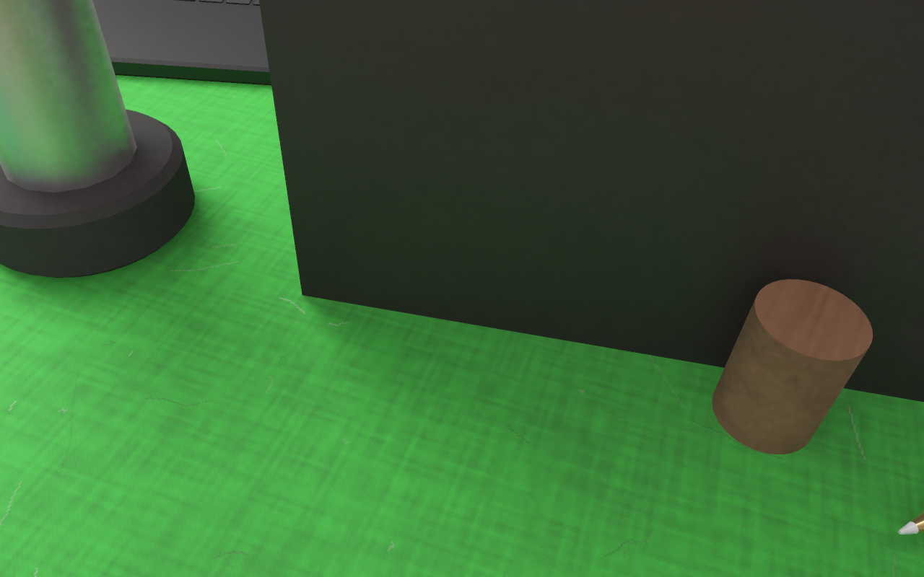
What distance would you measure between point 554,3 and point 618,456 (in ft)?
0.521

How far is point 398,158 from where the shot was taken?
266 millimetres

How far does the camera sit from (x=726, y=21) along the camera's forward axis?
21.2 centimetres

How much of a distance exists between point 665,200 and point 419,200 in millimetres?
90

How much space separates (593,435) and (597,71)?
5.23 inches

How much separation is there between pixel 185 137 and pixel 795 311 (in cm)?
32.6

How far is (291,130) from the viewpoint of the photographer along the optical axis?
0.267 m

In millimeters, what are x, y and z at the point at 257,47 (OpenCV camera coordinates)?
(-130, -153, 469)

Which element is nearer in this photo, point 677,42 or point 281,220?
point 677,42

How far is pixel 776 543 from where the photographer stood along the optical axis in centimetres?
24.9

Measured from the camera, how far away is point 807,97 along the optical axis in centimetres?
22.2

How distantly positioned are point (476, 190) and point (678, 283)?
85 mm

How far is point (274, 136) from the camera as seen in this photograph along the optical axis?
16.42 inches

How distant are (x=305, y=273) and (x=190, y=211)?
0.266 ft

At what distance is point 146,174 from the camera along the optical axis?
0.327 meters

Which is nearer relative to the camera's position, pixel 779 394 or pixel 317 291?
pixel 779 394

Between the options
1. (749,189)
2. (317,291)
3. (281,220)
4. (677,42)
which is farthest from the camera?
(281,220)

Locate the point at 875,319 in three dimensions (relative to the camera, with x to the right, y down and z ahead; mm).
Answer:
(154, 12, 274)

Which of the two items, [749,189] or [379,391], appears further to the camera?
[379,391]

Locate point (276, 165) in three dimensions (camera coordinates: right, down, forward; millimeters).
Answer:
(-100, -66, 397)

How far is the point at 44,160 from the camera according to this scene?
304 millimetres

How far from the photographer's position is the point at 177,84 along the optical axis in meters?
0.454

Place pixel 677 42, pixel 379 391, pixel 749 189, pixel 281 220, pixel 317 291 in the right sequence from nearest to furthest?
1. pixel 677 42
2. pixel 749 189
3. pixel 379 391
4. pixel 317 291
5. pixel 281 220
